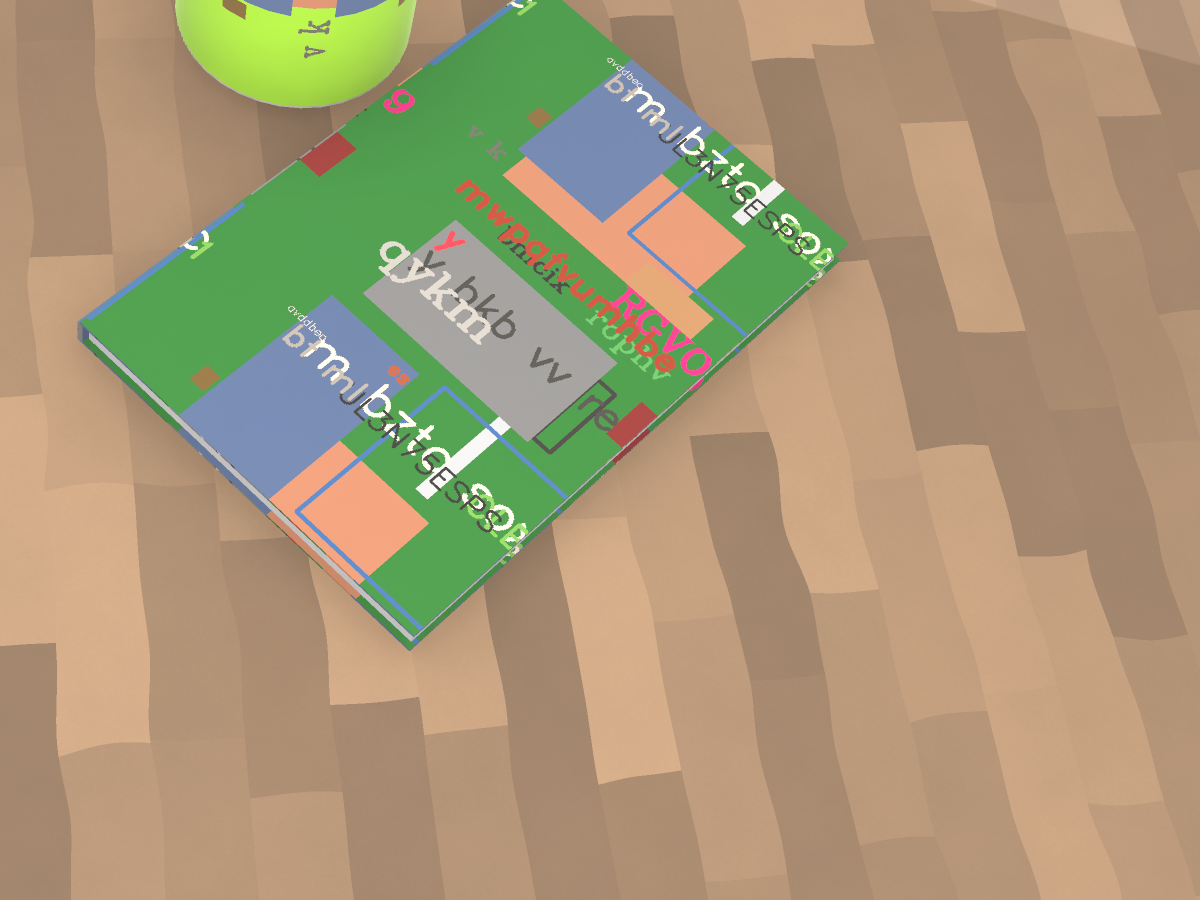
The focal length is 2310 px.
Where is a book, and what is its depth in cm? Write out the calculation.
Location: (463, 308)
Edge pixels: (325, 139), (617, 461)
Apparent size = √((617 − 325)² + (461 − 139)²) = 435 px
Physical size ≈ 13.6 cm
Depth = focal length × physical size ÷ apparent size = 2310 × 13.6 ÷ 435 = 72.2 cm
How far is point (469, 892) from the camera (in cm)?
61.0
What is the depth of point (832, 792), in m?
0.644
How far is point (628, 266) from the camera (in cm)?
70.2
